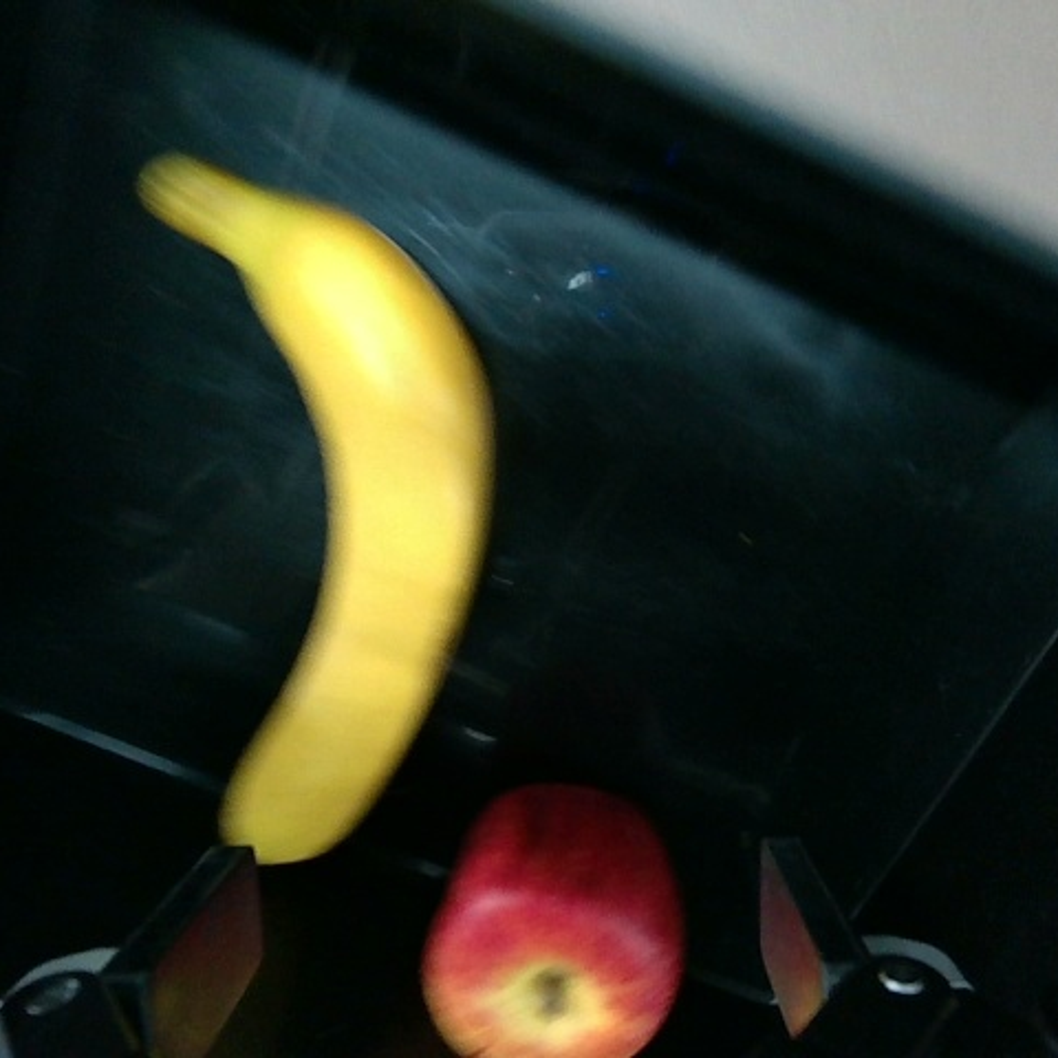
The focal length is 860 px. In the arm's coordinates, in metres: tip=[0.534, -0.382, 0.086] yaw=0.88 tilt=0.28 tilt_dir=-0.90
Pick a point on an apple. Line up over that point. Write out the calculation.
Apple: pixel (554, 946)
Where the gripper would land: (551, 642)
Error right in the picture ~ 0.004 m
Error up in the picture ~ -0.053 m
Picture right, in the arm's axes = (cos(yaw), sin(yaw)) = (cos(0.88), sin(0.88)) = (0.637, 0.771)
Picture up, in the arm's axes = (-sin(yaw), cos(yaw)) = (-0.771, 0.637)
Move = error right * picture right + error up * picture up = 0.004 * (0.637, 0.771) + (-0.053) * (-0.771, 0.637) = (0.043, -0.031) m
Goal = tip + move = (0.534, -0.382) + (0.043, -0.031) = (0.577, -0.413) m
Distance to move = sqrt(0.043**2 + (-0.031)**2) = 0.053 m
Lined up to begin with (within 0.02 m)? 0.053 >= 0.02, so no
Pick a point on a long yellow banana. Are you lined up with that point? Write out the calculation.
Long yellow banana: pixel (382, 362)
Where the gripper would land: (551, 642)
Error right in the picture ~ -0.034 m
Error up in the picture ~ 0.086 m
Picture right, in the arm's axes = (cos(yaw), sin(yaw)) = (cos(0.88), sin(0.88)) = (0.637, 0.771)
Picture up, in the arm's axes = (-sin(yaw), cos(yaw)) = (-0.771, 0.637)
Move = error right * picture right + error up * picture up = -0.034 * (0.637, 0.771) + 0.086 * (-0.771, 0.637) = (-0.088, 0.029) m
Goal = tip + move = (0.534, -0.382) + (-0.088, 0.029) = (0.446, -0.353) m
Distance to move = sqrt((-0.088)**2 + 0.029**2) = 0.093 m
Lined up (within 0.02 m)? 0.093 >= 0.02, so no
